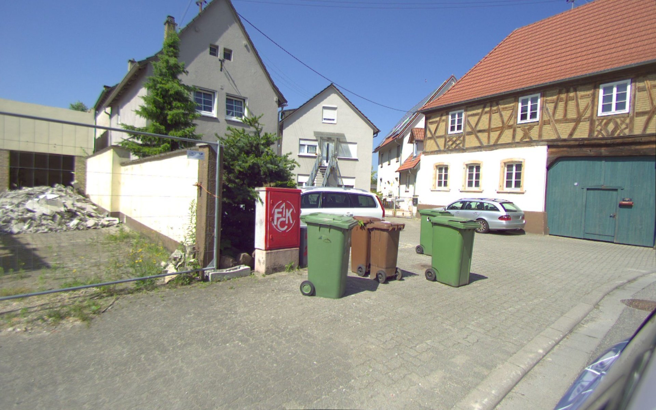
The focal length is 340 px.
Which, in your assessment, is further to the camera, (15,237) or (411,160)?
(411,160)

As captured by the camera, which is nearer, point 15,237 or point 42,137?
point 15,237

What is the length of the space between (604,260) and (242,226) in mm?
9036

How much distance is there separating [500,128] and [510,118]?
66cm

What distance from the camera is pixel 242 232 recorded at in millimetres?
6448

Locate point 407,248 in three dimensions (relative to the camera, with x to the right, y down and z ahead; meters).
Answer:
(2.15, 1.19, 8.72)

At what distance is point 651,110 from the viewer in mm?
12146

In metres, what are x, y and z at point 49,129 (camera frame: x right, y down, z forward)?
(-13.65, -3.44, 16.89)

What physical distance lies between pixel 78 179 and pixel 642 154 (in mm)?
25093

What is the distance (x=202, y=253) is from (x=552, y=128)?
51.6 feet

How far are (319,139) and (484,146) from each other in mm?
12975

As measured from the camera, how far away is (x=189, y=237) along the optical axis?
5.42 m

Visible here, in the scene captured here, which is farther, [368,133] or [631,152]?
[368,133]

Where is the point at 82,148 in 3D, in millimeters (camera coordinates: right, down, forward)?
(-12626, -2628, 17741)

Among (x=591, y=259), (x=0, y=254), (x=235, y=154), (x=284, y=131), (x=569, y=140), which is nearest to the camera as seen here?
(x=235, y=154)

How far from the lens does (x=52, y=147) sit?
17.0 metres

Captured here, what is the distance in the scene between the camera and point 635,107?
1250 cm

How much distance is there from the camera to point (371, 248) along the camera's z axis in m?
5.72

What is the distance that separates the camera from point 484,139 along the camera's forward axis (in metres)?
17.4

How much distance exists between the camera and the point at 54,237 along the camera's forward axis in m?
7.86

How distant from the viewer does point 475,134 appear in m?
18.5

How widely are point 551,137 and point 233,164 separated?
14.7 metres

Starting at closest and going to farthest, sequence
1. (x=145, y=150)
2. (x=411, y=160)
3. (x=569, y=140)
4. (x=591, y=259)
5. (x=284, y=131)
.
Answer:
(x=591, y=259), (x=145, y=150), (x=569, y=140), (x=284, y=131), (x=411, y=160)
